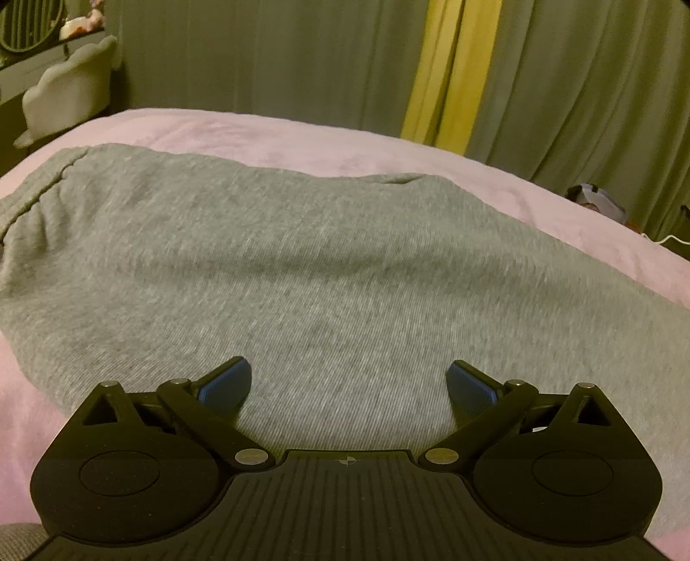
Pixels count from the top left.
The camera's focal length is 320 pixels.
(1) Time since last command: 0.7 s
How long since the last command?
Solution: 0.7 s
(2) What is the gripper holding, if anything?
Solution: The gripper isn't holding anything.
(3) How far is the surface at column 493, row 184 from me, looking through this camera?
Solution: Maybe 0.36 m.
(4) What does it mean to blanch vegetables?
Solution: boil briefly, then cool quickly
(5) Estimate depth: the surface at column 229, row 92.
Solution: The camera is 1.04 m from the surface at column 229, row 92.
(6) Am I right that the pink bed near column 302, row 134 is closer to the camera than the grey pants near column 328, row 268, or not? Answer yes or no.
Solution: No
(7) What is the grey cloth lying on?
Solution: a pink bedsheet
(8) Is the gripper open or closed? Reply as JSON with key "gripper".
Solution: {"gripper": "open"}
